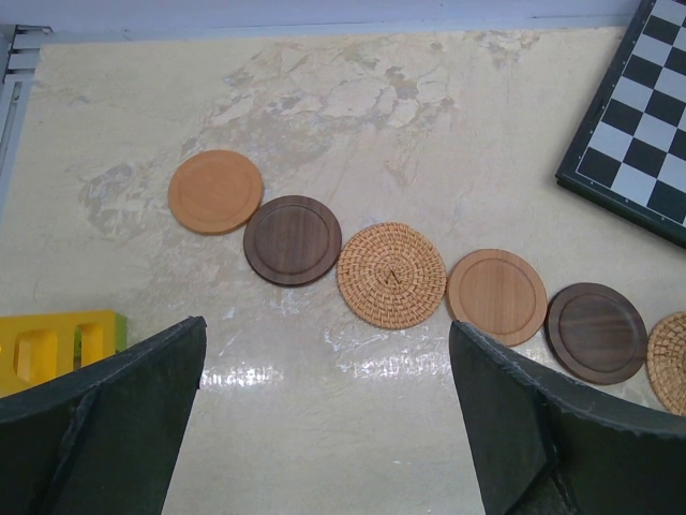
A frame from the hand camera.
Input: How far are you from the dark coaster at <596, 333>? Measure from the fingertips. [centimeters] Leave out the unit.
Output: 31.3
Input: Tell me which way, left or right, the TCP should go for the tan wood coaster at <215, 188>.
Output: left
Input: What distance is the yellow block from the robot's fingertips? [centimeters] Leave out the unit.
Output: 21.4
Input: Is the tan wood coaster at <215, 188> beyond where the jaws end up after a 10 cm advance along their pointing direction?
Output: Yes
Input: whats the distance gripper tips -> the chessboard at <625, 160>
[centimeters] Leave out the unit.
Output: 40.1
